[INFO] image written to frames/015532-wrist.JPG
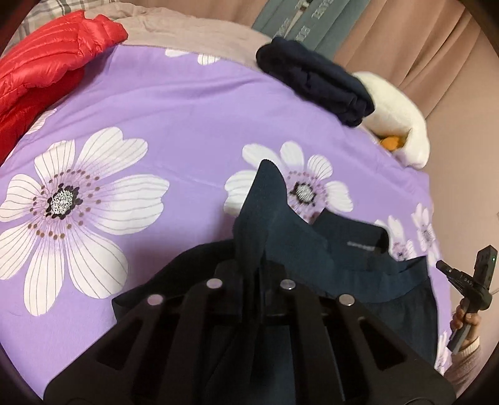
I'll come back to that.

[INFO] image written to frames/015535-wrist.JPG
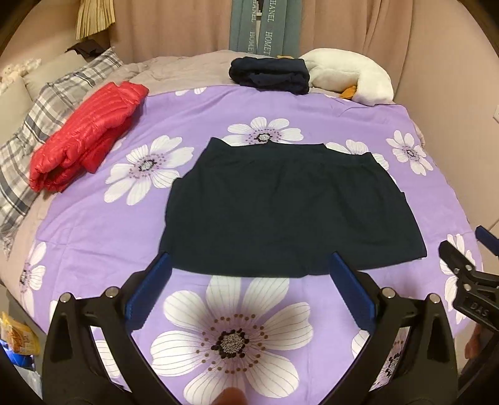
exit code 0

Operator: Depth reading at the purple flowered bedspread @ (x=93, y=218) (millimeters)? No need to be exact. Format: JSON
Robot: {"answer_mm": 343}
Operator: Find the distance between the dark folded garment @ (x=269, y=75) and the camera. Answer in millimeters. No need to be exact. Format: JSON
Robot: {"answer_mm": 591}
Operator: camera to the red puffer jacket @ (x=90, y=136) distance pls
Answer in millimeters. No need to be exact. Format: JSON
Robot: {"answer_mm": 410}
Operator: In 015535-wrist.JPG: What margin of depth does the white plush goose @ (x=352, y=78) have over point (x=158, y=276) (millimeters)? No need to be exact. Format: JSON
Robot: {"answer_mm": 520}
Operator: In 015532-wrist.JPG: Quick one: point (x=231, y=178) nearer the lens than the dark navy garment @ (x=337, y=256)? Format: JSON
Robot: {"answer": false}
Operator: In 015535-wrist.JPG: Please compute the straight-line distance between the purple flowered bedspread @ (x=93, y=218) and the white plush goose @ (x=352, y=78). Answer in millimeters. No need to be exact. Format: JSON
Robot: {"answer_mm": 1018}
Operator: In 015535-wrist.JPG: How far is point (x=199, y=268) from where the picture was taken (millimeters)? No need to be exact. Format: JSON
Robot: {"answer_mm": 284}
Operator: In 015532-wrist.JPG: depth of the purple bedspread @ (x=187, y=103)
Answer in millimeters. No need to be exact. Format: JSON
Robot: {"answer_mm": 302}
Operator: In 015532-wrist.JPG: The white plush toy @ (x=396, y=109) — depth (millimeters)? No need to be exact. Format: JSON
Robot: {"answer_mm": 451}
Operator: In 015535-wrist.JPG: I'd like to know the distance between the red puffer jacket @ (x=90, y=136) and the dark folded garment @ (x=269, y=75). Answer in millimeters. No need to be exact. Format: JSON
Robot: {"answer_mm": 640}
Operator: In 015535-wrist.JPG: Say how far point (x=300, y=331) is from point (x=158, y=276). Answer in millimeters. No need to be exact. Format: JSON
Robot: {"answer_mm": 247}
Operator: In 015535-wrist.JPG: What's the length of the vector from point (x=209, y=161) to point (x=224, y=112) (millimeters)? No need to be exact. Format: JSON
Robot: {"answer_mm": 293}
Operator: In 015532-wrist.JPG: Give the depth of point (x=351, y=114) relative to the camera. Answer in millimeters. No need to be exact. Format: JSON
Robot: {"answer_mm": 404}
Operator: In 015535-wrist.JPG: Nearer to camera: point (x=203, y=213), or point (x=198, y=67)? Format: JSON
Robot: {"answer": "point (x=203, y=213)"}
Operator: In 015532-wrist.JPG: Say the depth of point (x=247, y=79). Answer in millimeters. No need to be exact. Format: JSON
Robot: {"answer_mm": 346}
